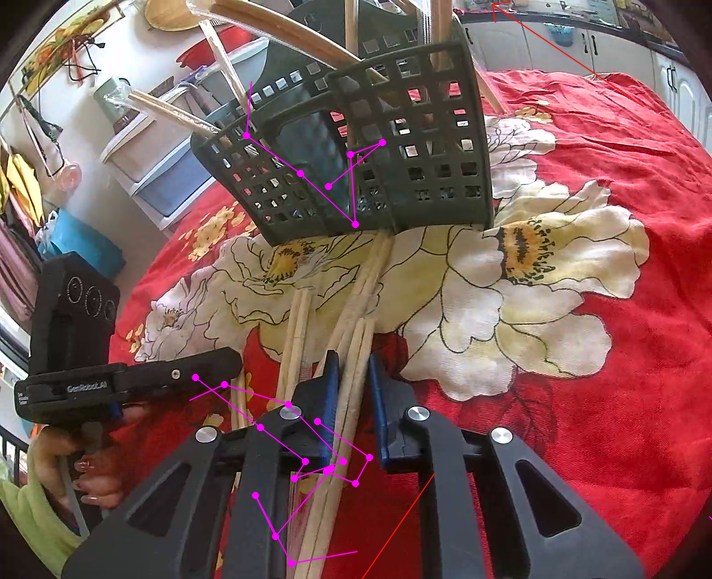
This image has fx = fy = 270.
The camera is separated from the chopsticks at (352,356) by 12.3 centimetres.
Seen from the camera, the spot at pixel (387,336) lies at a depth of 12.6 centimetres.
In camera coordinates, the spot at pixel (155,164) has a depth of 60.7 centimetres.
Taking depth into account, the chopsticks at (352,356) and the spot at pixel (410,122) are 11.2 centimetres apart.
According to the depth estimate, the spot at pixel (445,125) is 10.2 centimetres from the camera.
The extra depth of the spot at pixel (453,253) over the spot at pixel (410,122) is 2.8 centimetres.
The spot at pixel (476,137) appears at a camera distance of 10.1 centimetres.
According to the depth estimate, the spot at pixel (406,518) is 7.5 centimetres from the camera.
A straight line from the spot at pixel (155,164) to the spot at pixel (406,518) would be 95.2 centimetres long.
